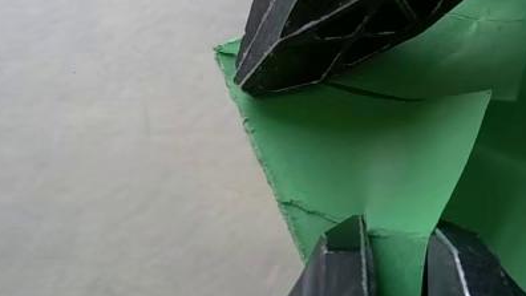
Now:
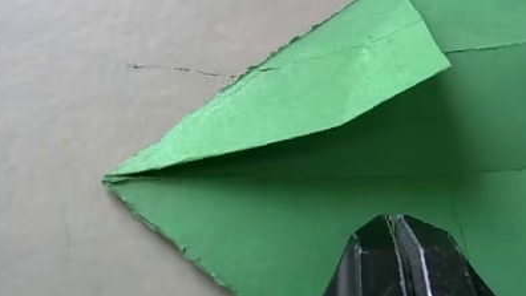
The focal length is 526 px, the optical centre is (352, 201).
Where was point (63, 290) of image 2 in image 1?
[139, 167]
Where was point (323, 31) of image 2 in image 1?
moved
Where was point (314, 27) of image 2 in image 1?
moved
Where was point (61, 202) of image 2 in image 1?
[145, 97]
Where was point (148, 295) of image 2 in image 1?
[209, 181]
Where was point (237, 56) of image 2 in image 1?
out of view
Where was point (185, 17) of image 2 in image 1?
out of view
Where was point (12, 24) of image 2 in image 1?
out of view
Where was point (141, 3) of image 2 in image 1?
out of view
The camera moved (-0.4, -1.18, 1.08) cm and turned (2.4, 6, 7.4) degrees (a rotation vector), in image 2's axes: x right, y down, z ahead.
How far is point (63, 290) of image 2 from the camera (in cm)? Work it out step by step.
In image 1: (139, 167)
Lens distortion: small
With the camera's turn undone = (139, 167) rotated by (-2.4, -6, -7.4) degrees = (71, 221)
Shift in y = 221 - 290 = -69 px
Pixels from centre = 221 - 201 = 20 px
Depth = (focal length * move down - pixels from centre * move ahead) / shift = (526 * (-1.18) - 20 * 1.08) / (-69) = (-620.68 - 21.6) / (-69) = -642.28 / (-69) = 9.3 cm
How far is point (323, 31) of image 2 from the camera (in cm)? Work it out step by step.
In image 1: it moved, so can't triangulate
Depth: about 13.1 cm
